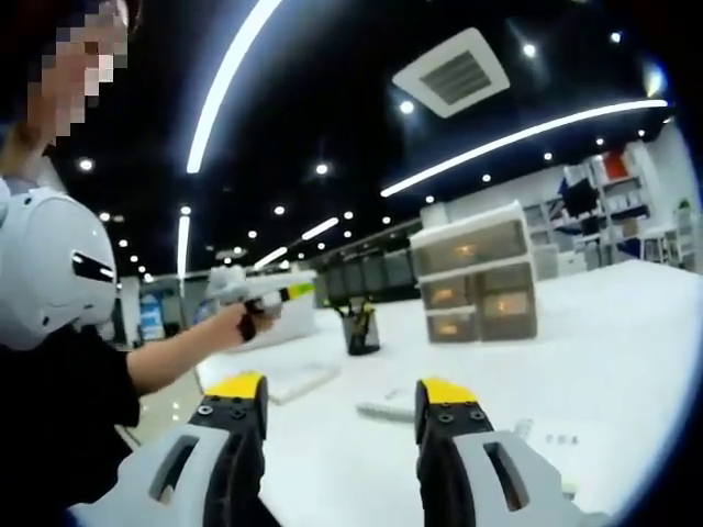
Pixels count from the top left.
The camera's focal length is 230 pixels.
Which is closer to the camera if you compare the surface at (353, 413) and the surface at (221, 94)?
(a) the surface at (221, 94)
(b) the surface at (353, 413)

(b) the surface at (353, 413)

Which is closer to the camera if you compare the surface at (385, 230) and the surface at (257, 453)?
(a) the surface at (257, 453)
(b) the surface at (385, 230)

(a) the surface at (257, 453)

Which is closer to the camera if you compare the surface at (336, 253) and the surface at (333, 434)?
(a) the surface at (336, 253)
(b) the surface at (333, 434)

(b) the surface at (333, 434)

What is the depth value of the surface at (491, 317)?
(a) 714 mm
(b) 163 mm
(c) 341 mm
(d) 78 mm

(c) 341 mm

